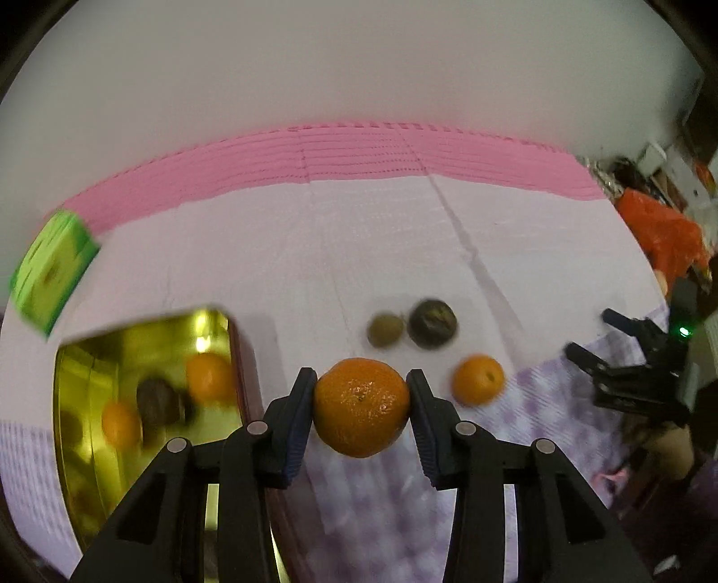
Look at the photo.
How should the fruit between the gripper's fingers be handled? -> Gently but securely, without squeezing hard
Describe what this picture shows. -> A black gripper holds an orange over a cloth-covered table with a few other round fruits, a yellow tray of fruit, a green and yellow box, and another black gripper at the right.
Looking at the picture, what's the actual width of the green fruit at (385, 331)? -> 1.1 in
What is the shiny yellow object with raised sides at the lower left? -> A tray or shallow box
